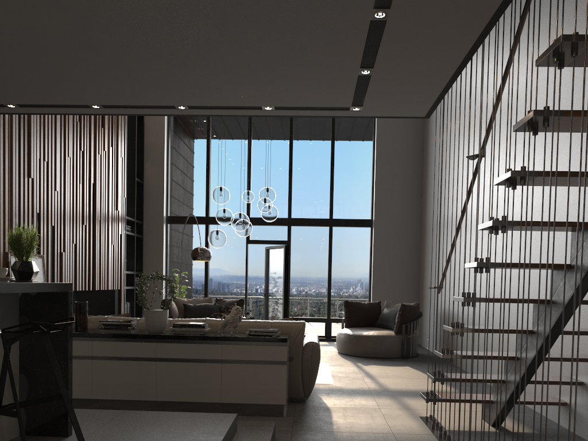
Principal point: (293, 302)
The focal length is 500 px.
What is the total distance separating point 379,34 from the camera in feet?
9.71

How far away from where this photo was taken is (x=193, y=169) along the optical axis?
414 inches

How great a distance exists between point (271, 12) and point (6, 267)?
13.8ft

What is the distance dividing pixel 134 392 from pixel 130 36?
282 centimetres

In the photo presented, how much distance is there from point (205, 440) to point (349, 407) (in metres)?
2.12

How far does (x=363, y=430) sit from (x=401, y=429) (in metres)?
0.32

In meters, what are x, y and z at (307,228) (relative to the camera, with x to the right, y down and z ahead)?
(0.28, -1.53, 10.46)

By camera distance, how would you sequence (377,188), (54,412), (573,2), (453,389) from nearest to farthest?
(54,412)
(573,2)
(453,389)
(377,188)

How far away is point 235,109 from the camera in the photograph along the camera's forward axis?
4.30m

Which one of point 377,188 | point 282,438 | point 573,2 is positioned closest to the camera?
point 282,438

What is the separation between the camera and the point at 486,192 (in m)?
6.36

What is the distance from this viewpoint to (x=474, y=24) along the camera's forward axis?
111 inches

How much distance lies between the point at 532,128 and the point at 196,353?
311cm

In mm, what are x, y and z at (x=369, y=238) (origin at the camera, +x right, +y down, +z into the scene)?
(1566, -1334, 10424)

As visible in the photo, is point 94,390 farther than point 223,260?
No

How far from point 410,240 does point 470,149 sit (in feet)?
10.6

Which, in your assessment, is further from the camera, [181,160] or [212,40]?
[181,160]

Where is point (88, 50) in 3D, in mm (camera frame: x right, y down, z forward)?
(-1320, -1621, 3233)

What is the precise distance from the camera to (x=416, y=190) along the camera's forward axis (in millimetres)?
10091

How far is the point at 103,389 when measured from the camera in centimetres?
446

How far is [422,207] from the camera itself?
395 inches

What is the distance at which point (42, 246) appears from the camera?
617 cm

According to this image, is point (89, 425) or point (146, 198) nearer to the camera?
point (89, 425)
